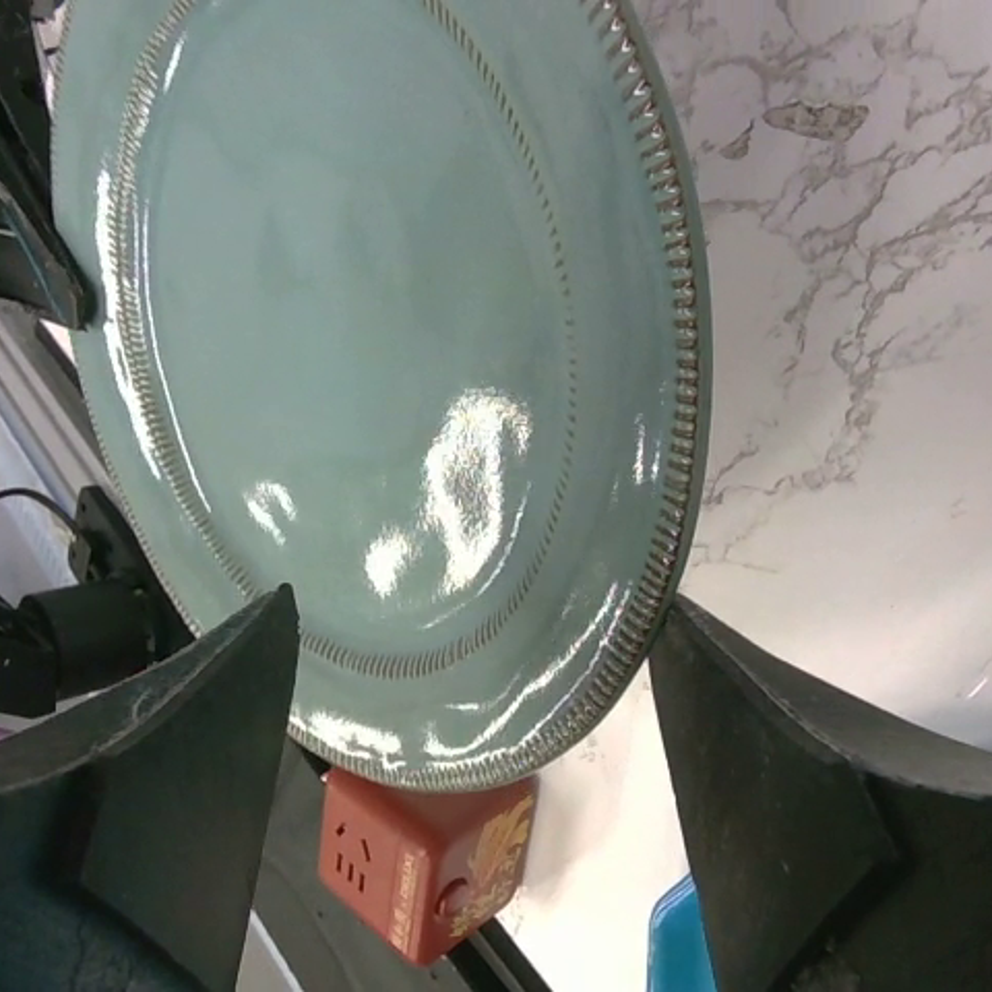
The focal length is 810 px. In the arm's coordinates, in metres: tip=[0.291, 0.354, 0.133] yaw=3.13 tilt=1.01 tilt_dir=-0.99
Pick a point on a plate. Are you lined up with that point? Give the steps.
Plate: pixel (385, 352)
Where the gripper would land if it went straight down: (520, 598)
Gap right in the image ~ -0.038 m
Gap up in the image ~ 0.051 m
Image right, in the arm's axes = (cos(yaw), sin(yaw)) = (cos(3.13), sin(3.13)) = (-1.000, 0.012)
Image up, in the arm's axes = (-sin(yaw), cos(yaw)) = (-0.012, -1.000)
Move = gap right * image right + gap up * image up = -0.038 * (-1.000, 0.012) + 0.051 * (-0.012, -1.000) = (0.037, -0.051) m
Target = tip + move = (0.291, 0.354) + (0.037, -0.051) = (0.328, 0.303) m
Distance to move = sqrt(0.037**2 + (-0.051)**2) = 0.063 m
Lined up (within 0.02 m)? 0.063 >= 0.02, so no
